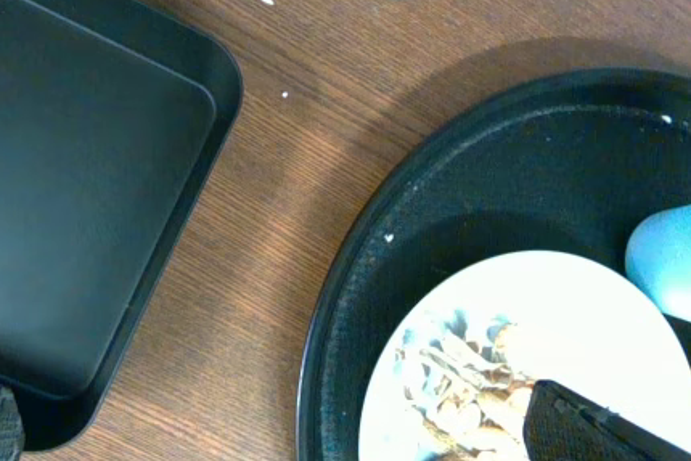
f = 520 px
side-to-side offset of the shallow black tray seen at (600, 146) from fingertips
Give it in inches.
7.2 in right.
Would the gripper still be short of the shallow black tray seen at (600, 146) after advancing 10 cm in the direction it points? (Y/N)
Y.
